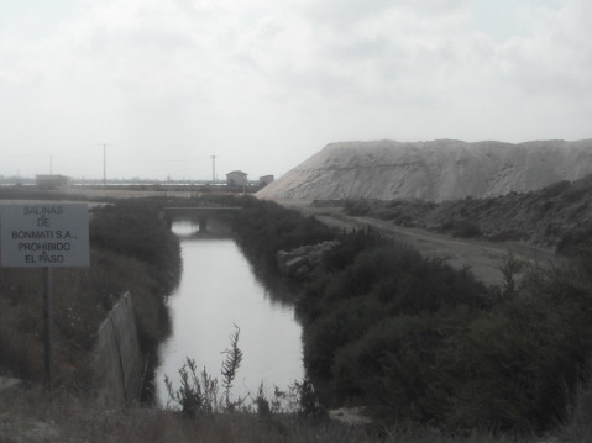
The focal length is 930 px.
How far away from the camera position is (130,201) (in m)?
58.9

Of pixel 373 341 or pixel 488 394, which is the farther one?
pixel 373 341

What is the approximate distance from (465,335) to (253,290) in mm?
29693

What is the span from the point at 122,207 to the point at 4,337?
38.2 m

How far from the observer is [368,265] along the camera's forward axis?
28.5 m

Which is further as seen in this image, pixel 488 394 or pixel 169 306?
pixel 169 306

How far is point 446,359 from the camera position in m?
11.5

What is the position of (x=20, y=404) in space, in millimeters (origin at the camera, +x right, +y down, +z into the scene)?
(-2460, 1634, 8186)

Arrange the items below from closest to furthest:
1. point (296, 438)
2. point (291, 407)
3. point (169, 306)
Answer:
point (296, 438) < point (291, 407) < point (169, 306)

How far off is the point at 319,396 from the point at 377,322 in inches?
211

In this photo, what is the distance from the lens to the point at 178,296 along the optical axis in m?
37.1

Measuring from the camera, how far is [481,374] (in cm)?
924

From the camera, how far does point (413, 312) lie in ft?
69.7

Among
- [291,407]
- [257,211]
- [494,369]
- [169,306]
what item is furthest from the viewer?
[257,211]

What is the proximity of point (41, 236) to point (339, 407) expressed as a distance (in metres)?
8.67

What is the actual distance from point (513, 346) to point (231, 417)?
8.93ft

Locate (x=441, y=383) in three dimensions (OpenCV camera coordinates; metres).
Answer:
(1.73, 1.92, 11.12)

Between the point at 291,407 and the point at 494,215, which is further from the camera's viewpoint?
the point at 494,215

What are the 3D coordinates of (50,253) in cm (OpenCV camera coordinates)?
(-275, 36, 1029)

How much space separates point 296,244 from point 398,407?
35564 millimetres

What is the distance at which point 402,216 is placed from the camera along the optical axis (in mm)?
62747

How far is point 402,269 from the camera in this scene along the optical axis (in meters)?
26.6

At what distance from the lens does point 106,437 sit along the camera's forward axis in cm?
725
